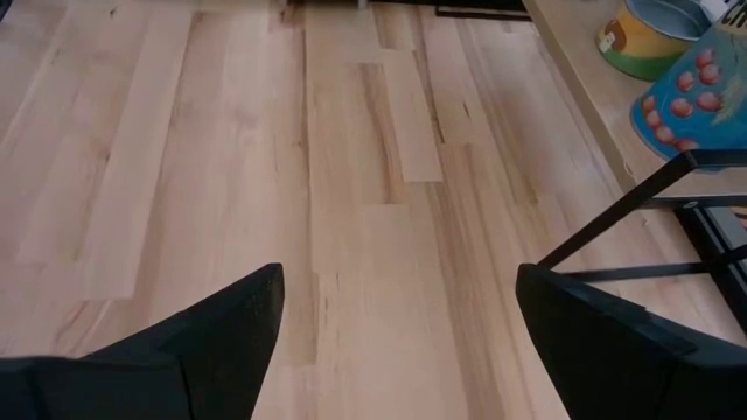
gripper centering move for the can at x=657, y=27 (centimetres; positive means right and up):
+18.0, +8.4
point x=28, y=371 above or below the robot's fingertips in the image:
below
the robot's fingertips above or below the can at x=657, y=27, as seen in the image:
below
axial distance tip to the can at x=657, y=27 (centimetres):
18.1
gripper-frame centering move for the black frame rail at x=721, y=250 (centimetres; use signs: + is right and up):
+33.1, -10.6
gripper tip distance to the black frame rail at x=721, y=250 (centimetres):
41.9
